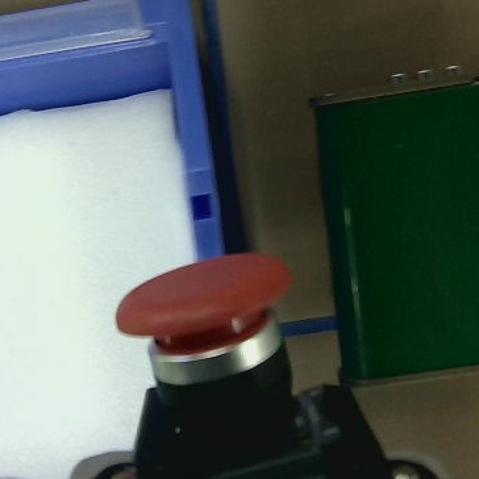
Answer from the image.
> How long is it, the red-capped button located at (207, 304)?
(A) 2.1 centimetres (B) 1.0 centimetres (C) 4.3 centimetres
(C) 4.3 centimetres
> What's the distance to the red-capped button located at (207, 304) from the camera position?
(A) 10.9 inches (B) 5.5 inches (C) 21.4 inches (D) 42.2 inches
(B) 5.5 inches
